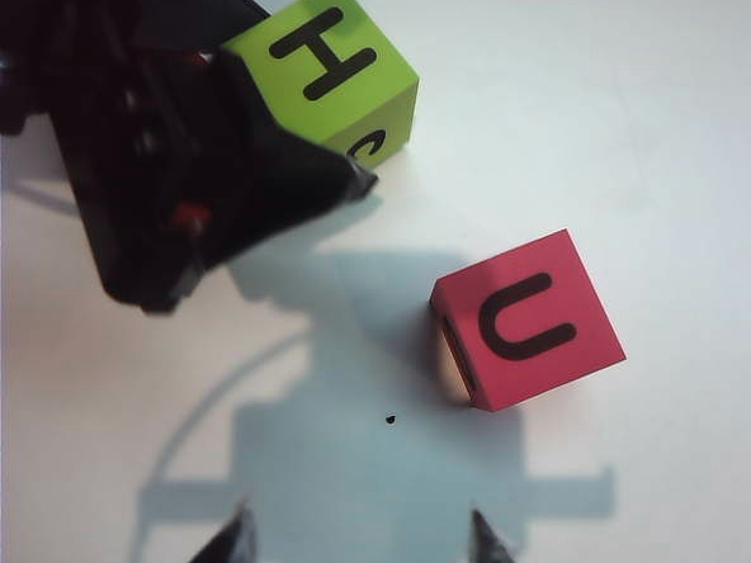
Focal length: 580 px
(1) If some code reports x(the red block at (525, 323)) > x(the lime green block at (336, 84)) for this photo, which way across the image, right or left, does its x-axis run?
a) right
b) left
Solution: a
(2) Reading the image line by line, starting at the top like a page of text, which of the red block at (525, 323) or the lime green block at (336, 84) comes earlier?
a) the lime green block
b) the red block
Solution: a
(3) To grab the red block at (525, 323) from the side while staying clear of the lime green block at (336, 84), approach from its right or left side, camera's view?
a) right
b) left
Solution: a
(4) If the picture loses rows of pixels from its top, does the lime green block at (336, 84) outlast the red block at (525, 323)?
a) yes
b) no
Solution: b
